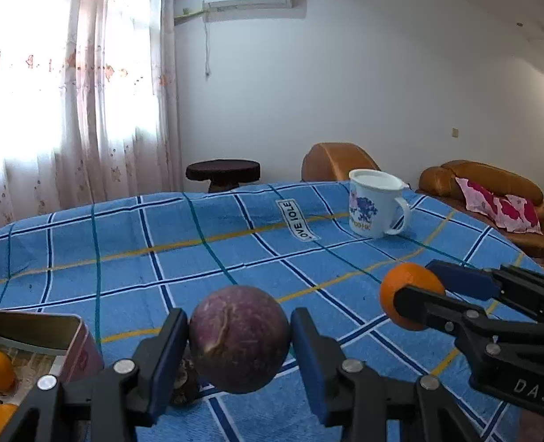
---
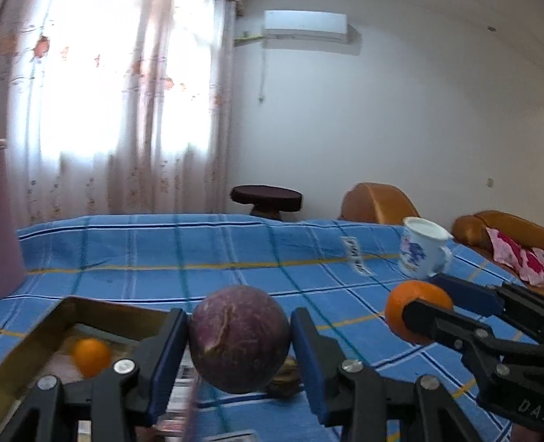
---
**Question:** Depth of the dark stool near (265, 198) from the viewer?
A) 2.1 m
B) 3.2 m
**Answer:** A

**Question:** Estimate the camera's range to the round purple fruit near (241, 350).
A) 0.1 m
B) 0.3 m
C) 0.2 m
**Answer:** A

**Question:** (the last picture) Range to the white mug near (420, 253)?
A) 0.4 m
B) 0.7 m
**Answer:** A

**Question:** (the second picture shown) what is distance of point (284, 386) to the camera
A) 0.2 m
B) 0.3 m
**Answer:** A

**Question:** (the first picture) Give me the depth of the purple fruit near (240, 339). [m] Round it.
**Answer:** 0.1 m.

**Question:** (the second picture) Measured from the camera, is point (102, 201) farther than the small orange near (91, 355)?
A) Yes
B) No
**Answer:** A

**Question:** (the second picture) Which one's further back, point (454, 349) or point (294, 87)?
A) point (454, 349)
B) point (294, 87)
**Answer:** B

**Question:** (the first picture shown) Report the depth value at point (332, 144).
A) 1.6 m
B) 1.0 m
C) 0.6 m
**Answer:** A

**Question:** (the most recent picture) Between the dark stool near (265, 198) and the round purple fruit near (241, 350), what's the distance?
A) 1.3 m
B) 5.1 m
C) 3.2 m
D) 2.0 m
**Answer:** D

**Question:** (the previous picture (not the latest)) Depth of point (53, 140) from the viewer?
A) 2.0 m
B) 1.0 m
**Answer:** B

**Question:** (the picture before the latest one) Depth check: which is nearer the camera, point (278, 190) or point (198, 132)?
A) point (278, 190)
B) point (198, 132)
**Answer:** A

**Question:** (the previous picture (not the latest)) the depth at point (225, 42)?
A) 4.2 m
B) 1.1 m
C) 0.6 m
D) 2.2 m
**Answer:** D

